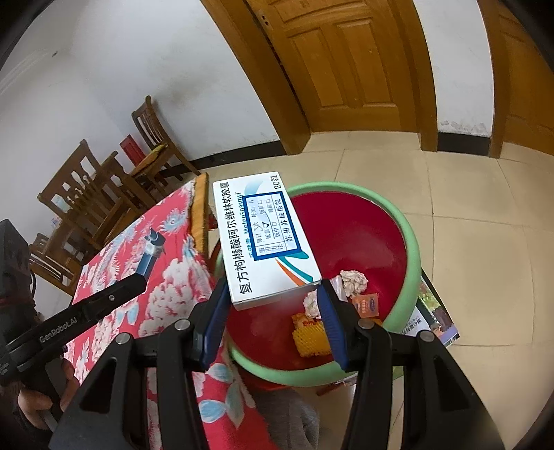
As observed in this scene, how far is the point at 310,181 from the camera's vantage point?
115.2 cm

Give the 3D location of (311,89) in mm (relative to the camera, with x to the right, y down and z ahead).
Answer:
(239, -924, 1173)

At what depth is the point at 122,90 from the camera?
53.27 inches

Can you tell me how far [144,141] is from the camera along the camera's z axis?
1821 millimetres

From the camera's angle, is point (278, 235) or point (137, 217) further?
point (137, 217)

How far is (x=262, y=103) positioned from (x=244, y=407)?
4.435 ft

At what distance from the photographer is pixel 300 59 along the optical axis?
1009 millimetres

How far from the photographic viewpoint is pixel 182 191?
0.419m

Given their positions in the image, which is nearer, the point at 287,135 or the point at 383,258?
the point at 383,258

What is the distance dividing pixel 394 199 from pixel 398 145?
17.51 inches

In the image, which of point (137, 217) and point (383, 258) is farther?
point (137, 217)

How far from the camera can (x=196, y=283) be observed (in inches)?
8.98

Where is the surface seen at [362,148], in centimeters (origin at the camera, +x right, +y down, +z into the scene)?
(52.3, -48.6, 114.0)

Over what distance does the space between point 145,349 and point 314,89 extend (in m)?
1.495

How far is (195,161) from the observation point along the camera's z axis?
1.911 meters

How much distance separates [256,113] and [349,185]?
48.37 inches

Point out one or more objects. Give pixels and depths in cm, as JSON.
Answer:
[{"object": "printed booklet", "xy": [436, 318], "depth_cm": 29.1}, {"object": "orange packet", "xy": [368, 305], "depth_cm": 33.5}, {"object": "basin", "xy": [410, 249], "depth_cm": 15.7}]

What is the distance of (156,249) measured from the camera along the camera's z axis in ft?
0.561
